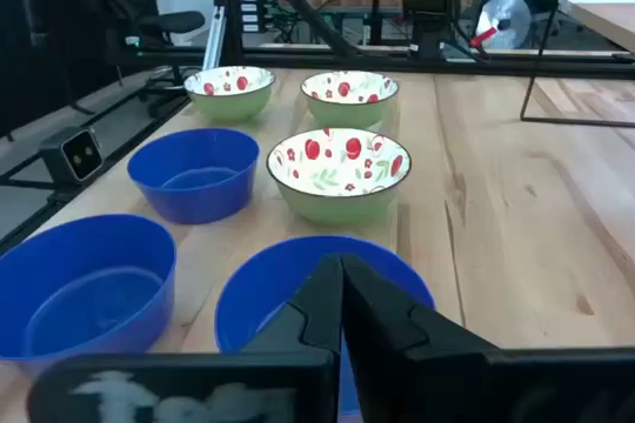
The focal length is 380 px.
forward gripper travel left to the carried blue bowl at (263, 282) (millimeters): 111
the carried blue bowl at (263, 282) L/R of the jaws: left
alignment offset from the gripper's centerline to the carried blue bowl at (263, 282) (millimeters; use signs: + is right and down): [-40, 69]
